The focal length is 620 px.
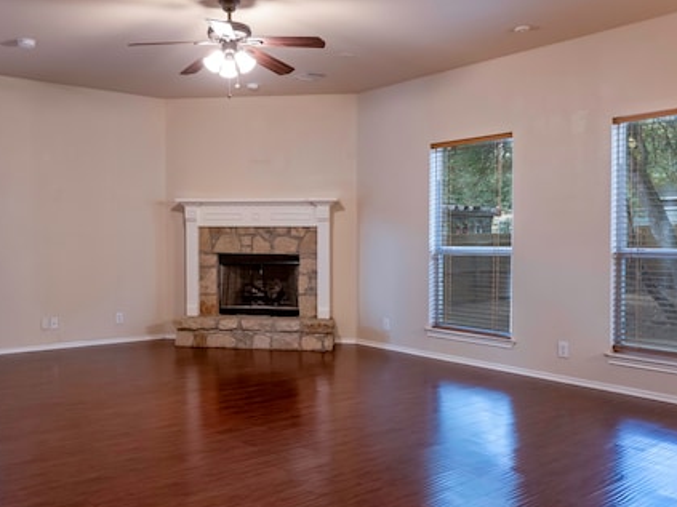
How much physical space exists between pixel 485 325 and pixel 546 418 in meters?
1.81

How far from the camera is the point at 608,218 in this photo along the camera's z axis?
5127 mm

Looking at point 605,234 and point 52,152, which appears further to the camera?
point 52,152

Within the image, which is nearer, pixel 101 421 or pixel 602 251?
pixel 101 421

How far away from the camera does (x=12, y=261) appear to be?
6.01m

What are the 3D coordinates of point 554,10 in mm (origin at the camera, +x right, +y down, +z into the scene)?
(1499, -1707, 4559)

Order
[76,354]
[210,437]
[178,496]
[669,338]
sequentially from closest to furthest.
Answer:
[178,496] < [210,437] < [669,338] < [76,354]

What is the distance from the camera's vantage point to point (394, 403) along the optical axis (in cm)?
450

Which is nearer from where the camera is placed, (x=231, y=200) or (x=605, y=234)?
(x=605, y=234)

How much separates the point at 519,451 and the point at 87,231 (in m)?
4.94

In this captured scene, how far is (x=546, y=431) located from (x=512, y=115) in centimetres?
289

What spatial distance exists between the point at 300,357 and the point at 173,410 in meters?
2.20

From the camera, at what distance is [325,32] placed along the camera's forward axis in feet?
16.0

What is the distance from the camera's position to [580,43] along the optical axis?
5.23 metres

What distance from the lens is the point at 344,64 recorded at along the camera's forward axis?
228 inches

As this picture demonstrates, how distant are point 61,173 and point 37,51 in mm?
1569

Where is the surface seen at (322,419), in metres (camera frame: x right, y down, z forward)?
(-0.11, 1.08, 4.06)

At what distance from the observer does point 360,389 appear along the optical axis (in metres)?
4.91

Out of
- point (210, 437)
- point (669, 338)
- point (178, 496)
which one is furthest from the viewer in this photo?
point (669, 338)

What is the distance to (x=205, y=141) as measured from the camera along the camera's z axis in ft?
23.2

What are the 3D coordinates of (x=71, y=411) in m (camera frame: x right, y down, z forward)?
(-1.81, 1.08, 4.07)

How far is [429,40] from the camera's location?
17.0 feet

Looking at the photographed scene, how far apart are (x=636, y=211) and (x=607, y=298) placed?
2.29ft
